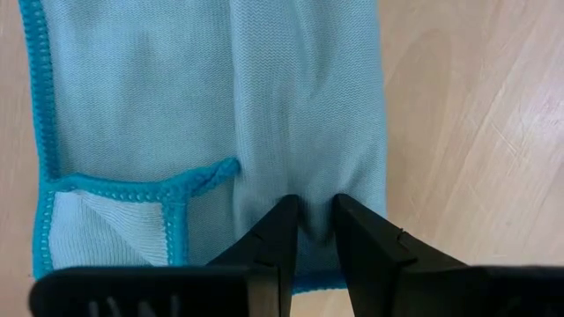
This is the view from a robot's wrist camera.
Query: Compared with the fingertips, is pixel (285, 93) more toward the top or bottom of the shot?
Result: top
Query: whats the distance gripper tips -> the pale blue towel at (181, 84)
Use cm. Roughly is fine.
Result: 7
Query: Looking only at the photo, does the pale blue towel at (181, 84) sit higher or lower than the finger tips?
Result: higher
